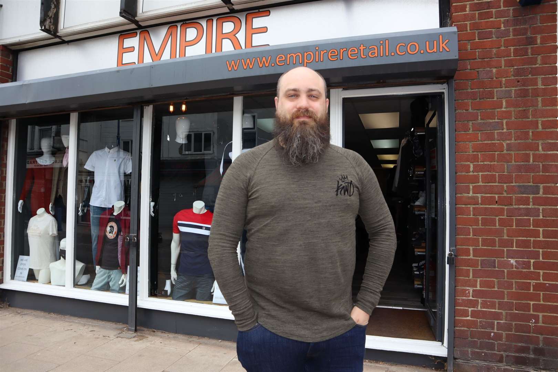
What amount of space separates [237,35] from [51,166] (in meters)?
3.39

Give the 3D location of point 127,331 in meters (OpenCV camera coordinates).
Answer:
(-1.73, 1.67, 3.95)

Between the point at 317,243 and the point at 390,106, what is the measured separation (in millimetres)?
4894

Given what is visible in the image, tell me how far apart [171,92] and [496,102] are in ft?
10.0

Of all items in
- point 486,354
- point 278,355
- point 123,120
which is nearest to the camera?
point 278,355

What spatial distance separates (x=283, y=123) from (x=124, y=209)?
12.0ft

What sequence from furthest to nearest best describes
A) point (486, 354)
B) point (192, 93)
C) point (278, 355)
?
point (192, 93) > point (486, 354) > point (278, 355)

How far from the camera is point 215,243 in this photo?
1400mm

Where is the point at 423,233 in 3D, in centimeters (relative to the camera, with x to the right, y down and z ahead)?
(203, 66, 485)

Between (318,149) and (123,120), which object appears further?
(123,120)

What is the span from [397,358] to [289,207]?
8.71 feet

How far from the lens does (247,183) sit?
141cm

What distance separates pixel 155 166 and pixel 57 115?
5.95 ft

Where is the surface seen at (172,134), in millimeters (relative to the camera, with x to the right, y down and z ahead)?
(-1339, -640, 4328)

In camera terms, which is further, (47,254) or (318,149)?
(47,254)

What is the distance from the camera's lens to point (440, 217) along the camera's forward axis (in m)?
3.24

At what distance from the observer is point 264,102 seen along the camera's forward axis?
12.6 feet

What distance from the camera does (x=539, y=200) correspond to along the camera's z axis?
287 cm

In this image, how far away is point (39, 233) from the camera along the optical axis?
16.2 ft

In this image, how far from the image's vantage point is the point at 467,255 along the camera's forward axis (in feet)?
9.81

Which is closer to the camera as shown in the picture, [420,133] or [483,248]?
[483,248]

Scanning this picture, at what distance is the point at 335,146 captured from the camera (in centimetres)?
161

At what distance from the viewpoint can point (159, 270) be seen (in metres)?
4.26
